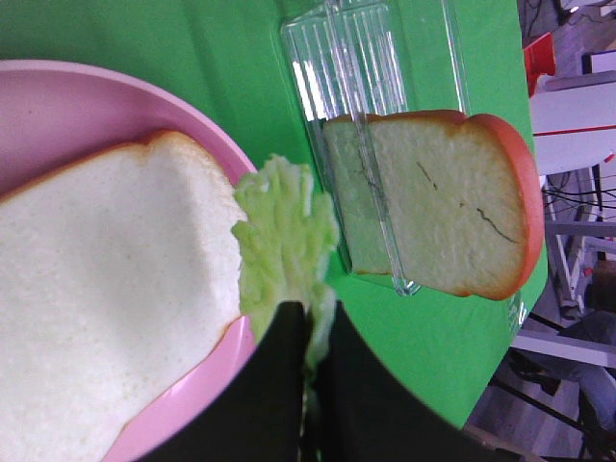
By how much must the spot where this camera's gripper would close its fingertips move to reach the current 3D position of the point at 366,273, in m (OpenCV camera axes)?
(0.041, 0.012, 0.203)

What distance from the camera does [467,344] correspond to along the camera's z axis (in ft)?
1.575

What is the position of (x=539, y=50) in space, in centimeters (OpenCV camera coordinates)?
(92.1, -62.8, 189.2)

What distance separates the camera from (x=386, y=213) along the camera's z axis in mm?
283

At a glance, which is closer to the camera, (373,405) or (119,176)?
(373,405)

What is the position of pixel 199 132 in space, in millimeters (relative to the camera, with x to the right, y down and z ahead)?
(-48, -35, 217)

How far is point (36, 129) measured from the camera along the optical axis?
0.604ft

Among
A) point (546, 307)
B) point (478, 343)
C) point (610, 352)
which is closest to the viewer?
point (478, 343)

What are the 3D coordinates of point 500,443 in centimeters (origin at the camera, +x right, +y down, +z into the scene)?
(81.7, 97.9, 201.0)

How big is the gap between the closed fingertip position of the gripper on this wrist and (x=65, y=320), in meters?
0.101

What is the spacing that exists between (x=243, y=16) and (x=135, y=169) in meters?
0.122

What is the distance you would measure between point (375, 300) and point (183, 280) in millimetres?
192

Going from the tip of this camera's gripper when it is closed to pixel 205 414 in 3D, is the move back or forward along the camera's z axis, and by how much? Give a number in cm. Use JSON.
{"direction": "back", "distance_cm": 4.9}

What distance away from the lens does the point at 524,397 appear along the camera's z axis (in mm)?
2422

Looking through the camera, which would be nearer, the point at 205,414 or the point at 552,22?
the point at 205,414

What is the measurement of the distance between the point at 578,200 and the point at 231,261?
3571 mm

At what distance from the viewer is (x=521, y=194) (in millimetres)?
212

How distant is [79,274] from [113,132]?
6.3cm

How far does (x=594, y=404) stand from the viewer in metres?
1.944

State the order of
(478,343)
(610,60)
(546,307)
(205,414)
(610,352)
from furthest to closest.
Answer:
1. (610,60)
2. (546,307)
3. (610,352)
4. (478,343)
5. (205,414)

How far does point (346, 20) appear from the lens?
33.3 centimetres

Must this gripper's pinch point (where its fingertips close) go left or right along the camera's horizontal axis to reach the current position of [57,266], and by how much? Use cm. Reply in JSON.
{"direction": "left", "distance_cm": 8.9}

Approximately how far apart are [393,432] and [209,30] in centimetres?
23.3

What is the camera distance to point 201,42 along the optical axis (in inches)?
9.77

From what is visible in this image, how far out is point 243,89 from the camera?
26.8 centimetres

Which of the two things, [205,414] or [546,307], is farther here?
[546,307]

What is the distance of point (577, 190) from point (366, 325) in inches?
133.74
